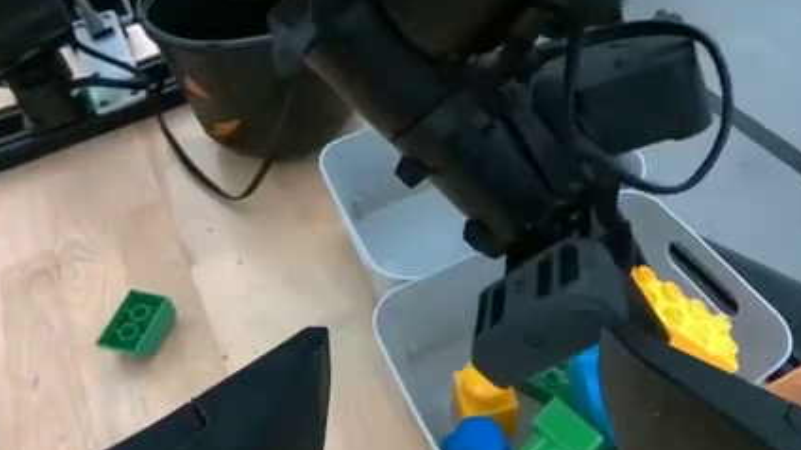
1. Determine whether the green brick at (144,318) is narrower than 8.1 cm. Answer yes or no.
Yes
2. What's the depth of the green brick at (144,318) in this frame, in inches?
The green brick at (144,318) lies at roughly 16.8 in from the camera.
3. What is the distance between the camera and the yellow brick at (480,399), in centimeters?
From where the picture was taken, the yellow brick at (480,399) is about 33.4 cm away.
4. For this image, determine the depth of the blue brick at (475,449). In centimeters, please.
The blue brick at (475,449) sits 30.9 cm from the camera.
